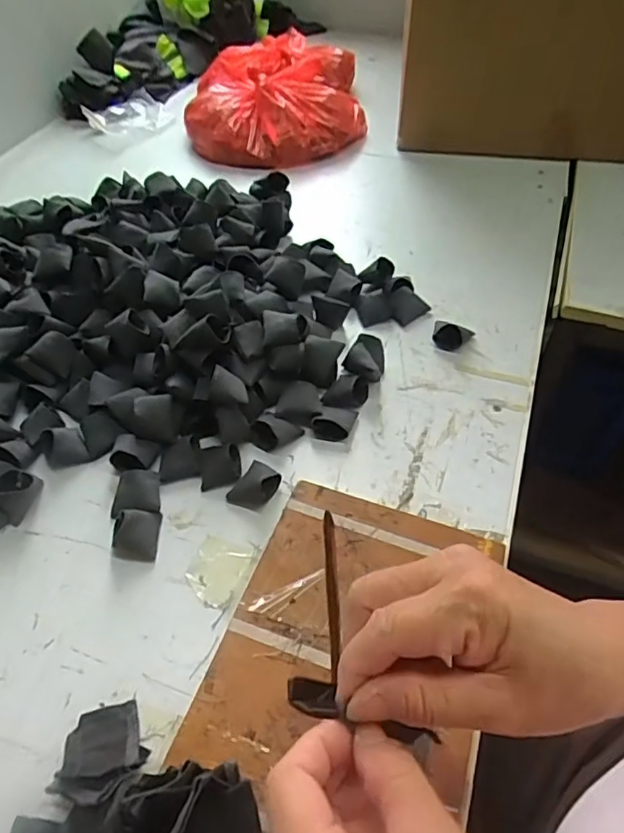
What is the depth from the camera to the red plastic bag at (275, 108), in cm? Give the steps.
Edges: (184, 113), (365, 113)
True span parallel to the image plane ≈ 29.2 cm
Apparent span = 365 − 184 = 181 px
Focal length ≈ 570 px
Depth = focal length × true span ÷ apparent span = 570 × 29.2 ÷ 181 = 92.0 cm
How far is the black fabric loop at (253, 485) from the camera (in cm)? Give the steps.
Edges: (270, 466), (237, 506)
True span parallel to the image plane ≈ 4.4 cm
Apparent span = √((270 − 237)² + (506 − 466)²) = 52 px
Depth = focal length × true span ÷ apparent span = 570 × 4.4 ÷ 52 = 48.2 cm
